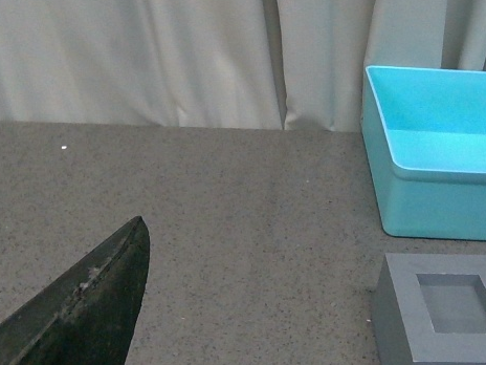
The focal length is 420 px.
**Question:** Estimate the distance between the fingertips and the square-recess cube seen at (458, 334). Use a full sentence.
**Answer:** Right now, the square-recess cube seen at (458, 334) is 23.9 cm from the gripper tips.

